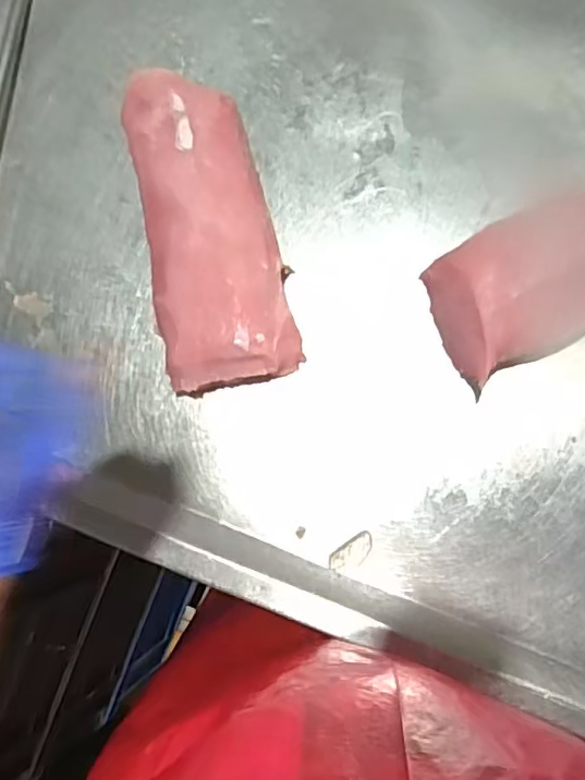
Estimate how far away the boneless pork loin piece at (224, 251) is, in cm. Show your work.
Opposite edges: (163, 69), (235, 386)
True size ≈ 27.9 cm
Size in pixels = sqrt((235 - 163)^2 + (386 - 69)^2) = 325 px
Focal length ≈ 640 px
Depth = focal length * true size / size in pixels = 640 * 27.9 / 325 = 54.9 cm
